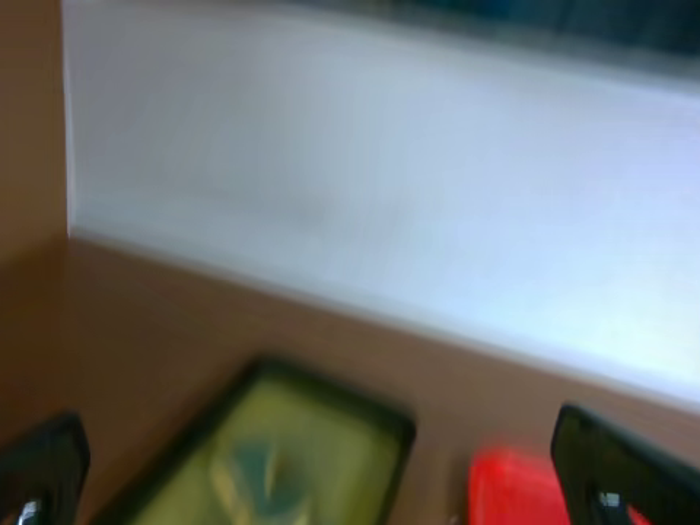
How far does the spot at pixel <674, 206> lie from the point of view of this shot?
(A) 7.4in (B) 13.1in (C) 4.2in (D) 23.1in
D

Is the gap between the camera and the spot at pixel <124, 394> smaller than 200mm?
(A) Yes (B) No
B

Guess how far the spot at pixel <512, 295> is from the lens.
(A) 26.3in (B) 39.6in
A

